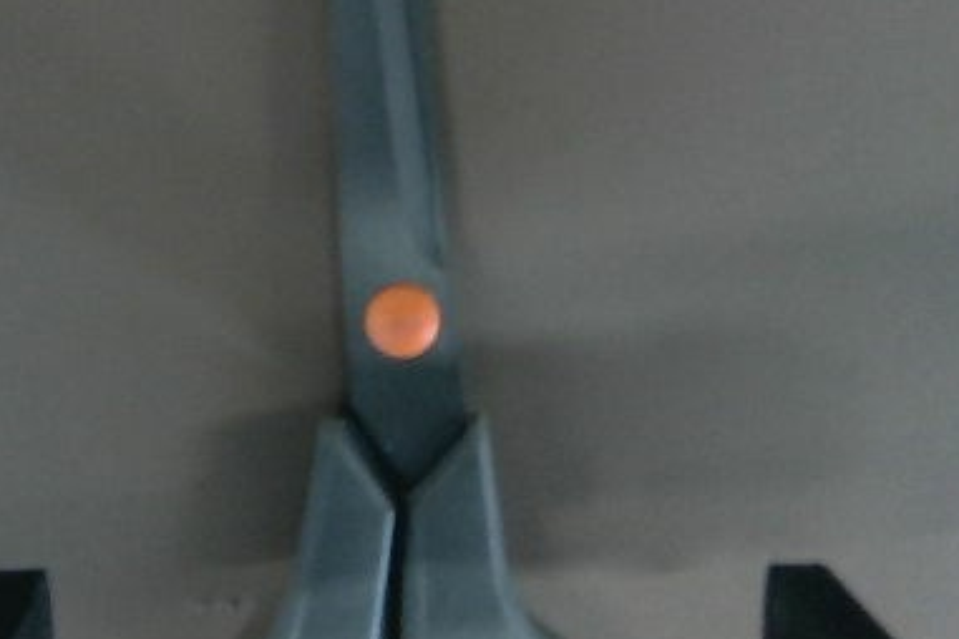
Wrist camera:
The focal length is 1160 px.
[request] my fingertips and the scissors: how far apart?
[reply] ~4.2 cm
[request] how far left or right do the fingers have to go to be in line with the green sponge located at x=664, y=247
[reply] This photo doesn't show any green sponge.
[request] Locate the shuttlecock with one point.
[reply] No shuttlecock in view, so I can't say.
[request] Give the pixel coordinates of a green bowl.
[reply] I can't tell, because I don't see any green bowl.
